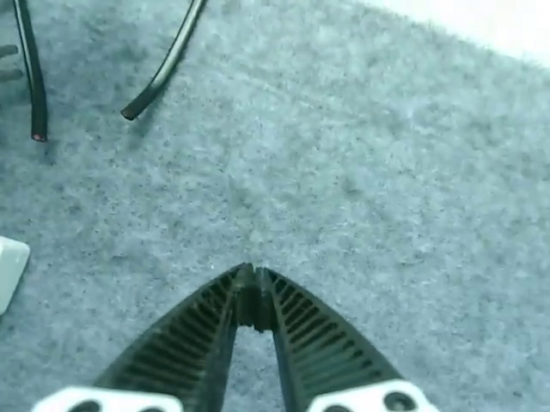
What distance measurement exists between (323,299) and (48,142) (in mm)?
130

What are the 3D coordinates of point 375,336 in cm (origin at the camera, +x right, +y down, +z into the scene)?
(3.7, 5.2, 15.7)

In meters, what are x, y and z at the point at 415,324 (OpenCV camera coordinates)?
(0.054, 0.048, 0.159)

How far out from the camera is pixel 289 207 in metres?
0.163

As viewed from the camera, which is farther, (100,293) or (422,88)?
(422,88)

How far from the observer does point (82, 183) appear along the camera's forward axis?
0.523 feet

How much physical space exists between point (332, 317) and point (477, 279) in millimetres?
91

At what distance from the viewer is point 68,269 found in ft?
0.505

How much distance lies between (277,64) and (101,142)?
0.082m

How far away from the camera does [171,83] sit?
0.551 feet

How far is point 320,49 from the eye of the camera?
175 millimetres

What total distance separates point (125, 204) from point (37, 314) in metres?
0.053

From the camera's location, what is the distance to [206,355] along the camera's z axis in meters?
0.089

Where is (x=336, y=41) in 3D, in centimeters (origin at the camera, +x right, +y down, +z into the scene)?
(2.4, -7.5, 17.6)

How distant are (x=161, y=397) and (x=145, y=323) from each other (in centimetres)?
8.3

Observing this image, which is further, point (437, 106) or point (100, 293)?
point (437, 106)

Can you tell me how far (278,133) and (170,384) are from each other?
0.113 m

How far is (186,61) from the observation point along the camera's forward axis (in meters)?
0.170

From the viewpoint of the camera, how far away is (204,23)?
0.173 meters

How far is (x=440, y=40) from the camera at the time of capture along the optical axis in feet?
0.589
